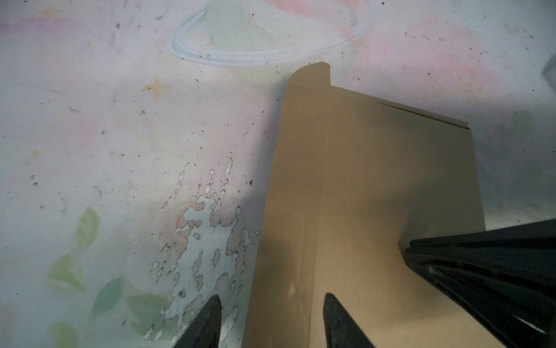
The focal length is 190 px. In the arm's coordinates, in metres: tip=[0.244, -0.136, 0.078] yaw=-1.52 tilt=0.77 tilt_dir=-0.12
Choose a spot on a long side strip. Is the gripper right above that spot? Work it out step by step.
Long side strip: at (282, 241)
Where the gripper would land: (260, 290)
Gap right in the picture ≈ 0.015 m
Gap up in the picture ≈ 0.029 m
Picture right, in the arm's axes = (cos(yaw), sin(yaw)) = (cos(-1.52), sin(-1.52)) = (0.051, -0.999)
Picture up, in the arm's axes = (-sin(yaw), cos(yaw)) = (0.999, 0.051)
Move = gap right × picture right + gap up × picture up = 0.015 × (0.051, -0.999) + 0.029 × (0.999, 0.051) = (0.030, -0.014) m
Goal = tip + move = (0.244, -0.136) + (0.030, -0.014) = (0.274, -0.150) m
Distance to move = √(0.030² + (-0.014)²) = 0.033 m
Lined up (within 0.02 m)? 0.033 ≥ 0.02, so no
